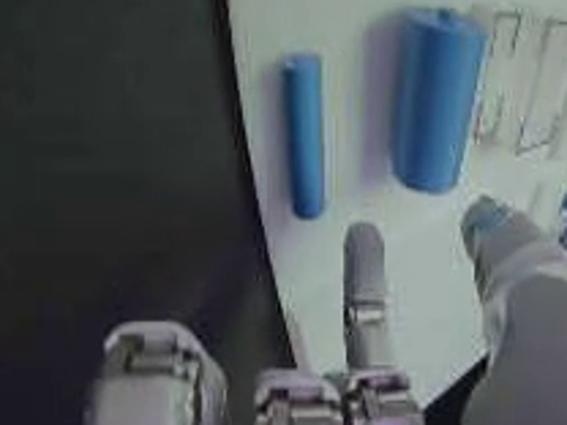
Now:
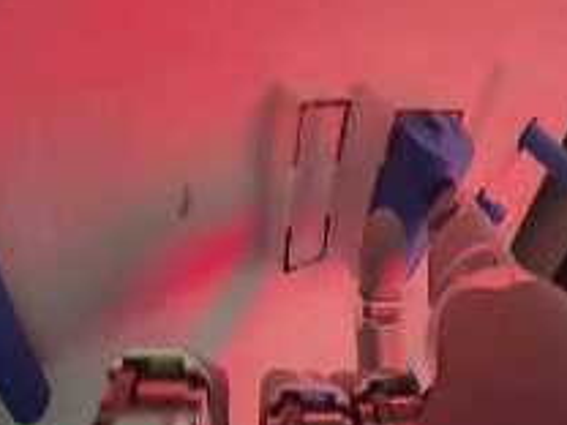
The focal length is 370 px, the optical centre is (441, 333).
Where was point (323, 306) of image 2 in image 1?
[487, 176]
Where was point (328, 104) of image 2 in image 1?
[506, 16]
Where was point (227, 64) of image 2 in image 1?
out of view
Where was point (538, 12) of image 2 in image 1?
out of view
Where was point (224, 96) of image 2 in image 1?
out of view
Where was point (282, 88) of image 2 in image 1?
out of view
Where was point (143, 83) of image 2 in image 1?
out of view
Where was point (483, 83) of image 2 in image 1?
out of view
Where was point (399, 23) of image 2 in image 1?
out of view
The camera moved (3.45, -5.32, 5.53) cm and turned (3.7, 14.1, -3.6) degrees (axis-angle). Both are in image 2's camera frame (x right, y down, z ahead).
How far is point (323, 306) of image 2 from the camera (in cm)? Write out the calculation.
Same point in image 1: (487, 176)
Lens distortion: too large to triangulate
Estimated depth ≈ 17.3 cm
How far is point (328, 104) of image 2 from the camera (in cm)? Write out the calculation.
Same point in image 1: (506, 16)
Lens distortion: too large to triangulate
Estimated depth ≈ 10.6 cm
